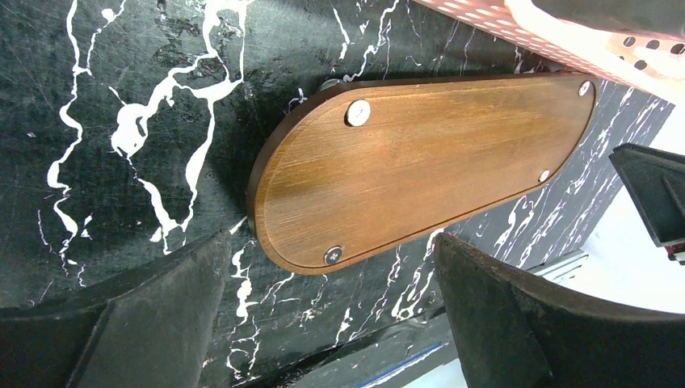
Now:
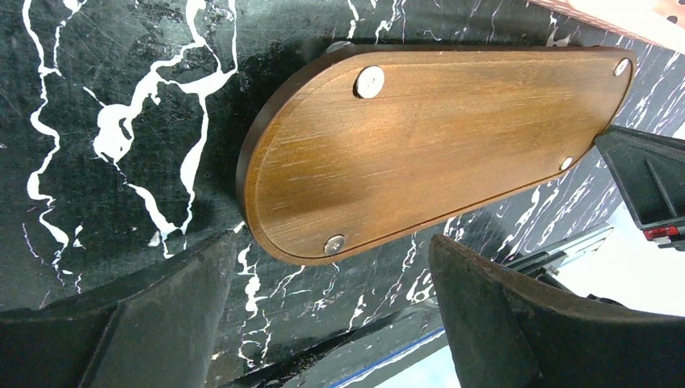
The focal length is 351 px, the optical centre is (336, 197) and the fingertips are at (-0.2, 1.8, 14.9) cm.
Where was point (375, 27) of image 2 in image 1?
[363, 50]
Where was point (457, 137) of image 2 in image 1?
[438, 156]
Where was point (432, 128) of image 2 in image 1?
[415, 148]
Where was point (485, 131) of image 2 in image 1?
[463, 149]
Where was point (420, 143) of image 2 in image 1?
[405, 162]
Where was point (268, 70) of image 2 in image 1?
[269, 82]
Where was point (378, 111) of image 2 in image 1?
[366, 136]
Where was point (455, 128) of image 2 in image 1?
[435, 148]
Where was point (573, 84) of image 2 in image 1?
[541, 105]
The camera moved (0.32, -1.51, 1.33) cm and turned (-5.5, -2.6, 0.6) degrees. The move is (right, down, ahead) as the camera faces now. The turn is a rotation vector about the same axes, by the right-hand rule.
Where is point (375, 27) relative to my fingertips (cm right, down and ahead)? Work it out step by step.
Match in image 1: (363, 50)
Lens distortion: small
With the camera's turn undone = (363, 50) rotated by (5.5, 2.6, -0.6) degrees = (379, 7)
Disparity in y = 7 - 27 = -20 px
Pixels from centre = 7 - 197 = -190 px
Depth = (focal length * move down - pixels from centre * move ahead) / disparity = (351 * (-1.51) - (-190) * 1.33) / (-20) = (-530.01 - (-252.7)) / (-20) = -277.31 / (-20) = 13.9 cm
Right of the camera = (x - centre x) * depth / focal length = (375 - 336) * 13.9 / 351 = 1.5 cm
Down from the camera = (y - centre y) * depth / focal length = (27 - 197) * 13.9 / 351 = -6.7 cm
From the fingertips = (right, down, depth) - fingertips = (1.5, -6.7, 13.9) - (-0.2, 1.8, 14.9) = (1.7, -8.5, -1.0) cm
Between the fingers? no
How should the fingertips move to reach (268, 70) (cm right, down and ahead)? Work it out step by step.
Match in image 1: (269, 82)
Lens distortion: small
With the camera's turn undone = (269, 82) rotated by (5.5, 2.6, -0.6) degrees = (282, 45)
Disparity in y = 45 - 70 = -25 px
Pixels from centre = 45 - 197 = -152 px
Depth = (focal length * move down - pixels from centre * move ahead) / disparity = (351 * (-1.51) - (-152) * 1.33) / (-25) = (-530.01 - (-202.16)) / (-25) = -327.85 / (-25) = 13.1 cm
Right of the camera = (x - centre x) * depth / focal length = (268 - 336) * 13.1 / 351 = -2.5 cm
Down from the camera = (y - centre y) * depth / focal length = (70 - 197) * 13.1 / 351 = -4.7 cm
From the fingertips = (right, down, depth) - fingertips = (-2.5, -4.7, 13.1) - (-0.2, 1.8, 14.9) = (-2.3, -6.5, -1.8) cm
Between the fingers? no
